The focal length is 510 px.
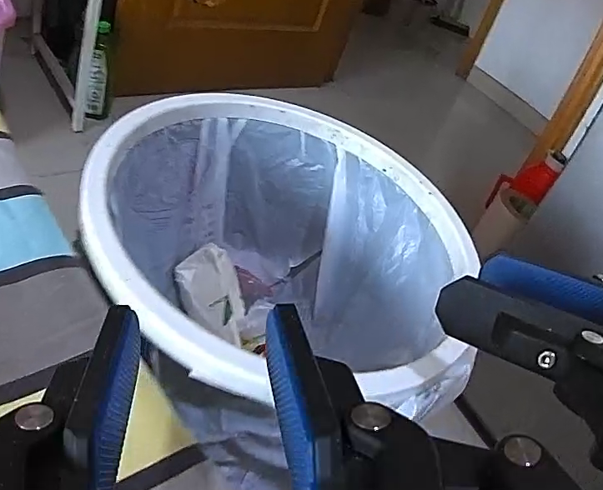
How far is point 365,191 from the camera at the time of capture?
0.39m

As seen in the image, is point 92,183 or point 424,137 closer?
point 92,183

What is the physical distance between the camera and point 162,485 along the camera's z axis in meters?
0.16

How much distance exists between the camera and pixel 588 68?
1.05 m

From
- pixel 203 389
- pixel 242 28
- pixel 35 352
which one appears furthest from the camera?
pixel 242 28

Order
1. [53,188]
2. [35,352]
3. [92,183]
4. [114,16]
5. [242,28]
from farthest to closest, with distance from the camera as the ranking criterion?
[242,28] > [114,16] > [53,188] > [92,183] > [35,352]

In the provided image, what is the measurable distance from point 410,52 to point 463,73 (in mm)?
305

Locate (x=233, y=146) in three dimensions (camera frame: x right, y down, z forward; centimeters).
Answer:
(-5.1, -7.4, 37.7)

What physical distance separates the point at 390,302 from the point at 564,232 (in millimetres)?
487

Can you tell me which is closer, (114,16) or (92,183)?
(92,183)

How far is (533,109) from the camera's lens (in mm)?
2309

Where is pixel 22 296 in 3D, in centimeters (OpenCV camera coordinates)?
(-11.3, 2.4, 18.9)

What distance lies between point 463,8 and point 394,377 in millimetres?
3807

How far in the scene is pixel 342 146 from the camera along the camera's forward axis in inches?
15.19

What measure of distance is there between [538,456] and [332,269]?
0.34 metres

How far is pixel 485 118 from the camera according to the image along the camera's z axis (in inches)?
86.24

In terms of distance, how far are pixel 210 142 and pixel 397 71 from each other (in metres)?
2.00

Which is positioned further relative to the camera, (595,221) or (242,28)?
(242,28)

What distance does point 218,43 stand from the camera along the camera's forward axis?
129.3cm

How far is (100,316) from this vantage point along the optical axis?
201mm

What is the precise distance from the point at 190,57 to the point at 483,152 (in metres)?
1.18

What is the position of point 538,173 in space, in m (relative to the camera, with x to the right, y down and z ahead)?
(0.560, -0.149, 1.104)

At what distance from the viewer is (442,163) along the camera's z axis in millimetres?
1657
